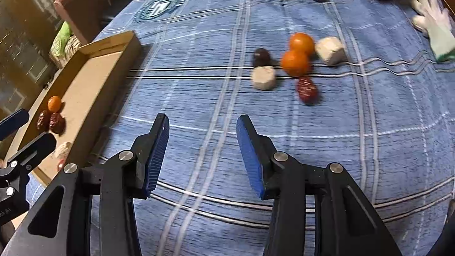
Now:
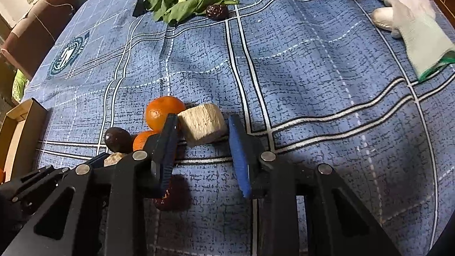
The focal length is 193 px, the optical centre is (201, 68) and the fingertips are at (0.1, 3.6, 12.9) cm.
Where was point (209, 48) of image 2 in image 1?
[319, 16]
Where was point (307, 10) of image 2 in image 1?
[374, 8]
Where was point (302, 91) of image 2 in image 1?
[375, 48]
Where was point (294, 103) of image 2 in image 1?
[373, 51]
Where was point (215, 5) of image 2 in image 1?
out of view
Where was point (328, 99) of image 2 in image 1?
[388, 54]
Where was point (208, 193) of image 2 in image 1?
[330, 94]
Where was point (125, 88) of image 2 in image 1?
[254, 29]
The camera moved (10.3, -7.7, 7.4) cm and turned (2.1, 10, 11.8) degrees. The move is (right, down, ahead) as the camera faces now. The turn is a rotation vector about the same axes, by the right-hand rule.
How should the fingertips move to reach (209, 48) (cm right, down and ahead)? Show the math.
Match in image 1: (319, 16)
Lens distortion: too large to triangulate
Depth ≈ 19.1 cm
Right of the camera = (x - centre x) * depth / focal length = (209 - 201) * 19.1 / 193 = 0.8 cm
Down from the camera = (y - centre y) * depth / focal length = (48 - 68) * 19.1 / 193 = -2.0 cm
From the fingertips = (right, down, depth) - fingertips = (0.8, -2.0, 19.1) - (0.1, 3.6, 12.9) = (0.7, -5.6, 6.2) cm
Between the fingers? no
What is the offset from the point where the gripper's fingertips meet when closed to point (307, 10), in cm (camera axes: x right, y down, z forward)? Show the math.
Match in image 1: (374, 8)
Lens distortion: too large to triangulate
Depth ≈ 17.4 cm
Right of the camera ≈ 11.2 cm
Down from the camera ≈ -6.1 cm
From the fingertips = (right, down, depth) - fingertips = (11.2, -6.1, 17.4) - (0.1, 3.6, 12.9) = (11.1, -9.7, 4.5) cm
Between the fingers? no
